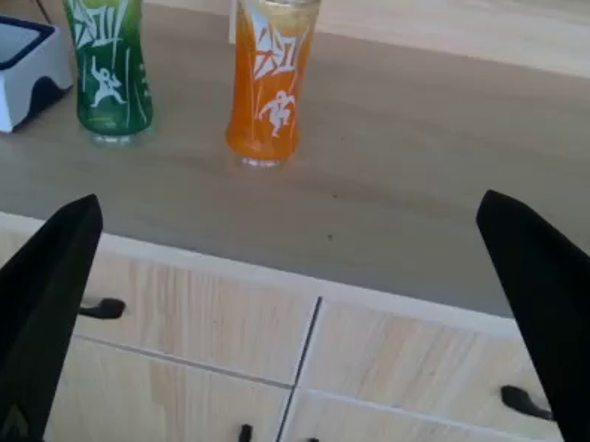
What depth would a depth sensor at the camera report for point x=163, y=421, in mm? Digits only.
Answer:
580
How far does point x=145, y=49 lie from the point of view of this shot, in mm? Digits only.
Answer:
613
Check whether the distance from the camera to point x=169, y=110 is below 350 mm.
Answer:
No.
What's the spatial distance between point x=566, y=15 and point x=169, y=110, in mm? Digits only.
Answer:
541
How far does the camera sit from point x=243, y=216, in mm? Digits only.
Answer:
416
Need the farther of point x=566, y=15 and point x=167, y=206 from the camera.
Answer:
point x=566, y=15
